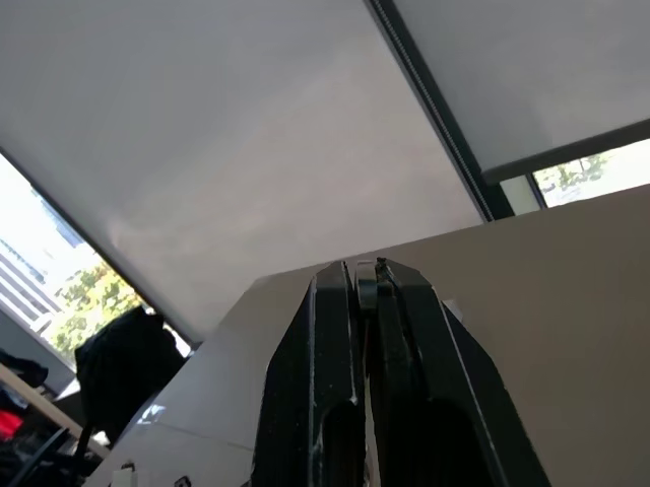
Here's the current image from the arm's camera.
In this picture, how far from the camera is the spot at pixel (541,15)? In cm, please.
53.1 cm.
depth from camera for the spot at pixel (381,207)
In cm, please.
86.6 cm.
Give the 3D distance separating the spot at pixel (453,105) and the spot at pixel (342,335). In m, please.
0.697 m.
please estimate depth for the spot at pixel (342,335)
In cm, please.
6.7 cm.
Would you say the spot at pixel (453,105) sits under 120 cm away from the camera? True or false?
True.
